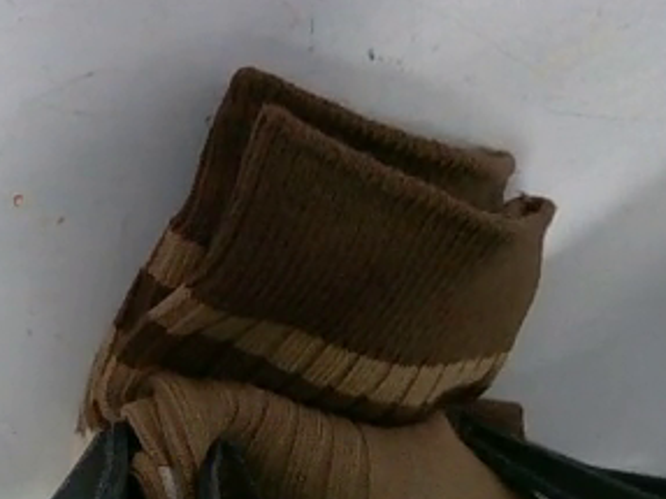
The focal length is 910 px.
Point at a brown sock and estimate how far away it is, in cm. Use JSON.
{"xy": [339, 279], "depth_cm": 14.7}
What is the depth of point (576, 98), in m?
0.166
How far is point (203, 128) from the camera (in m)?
0.147
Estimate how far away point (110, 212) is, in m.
0.148
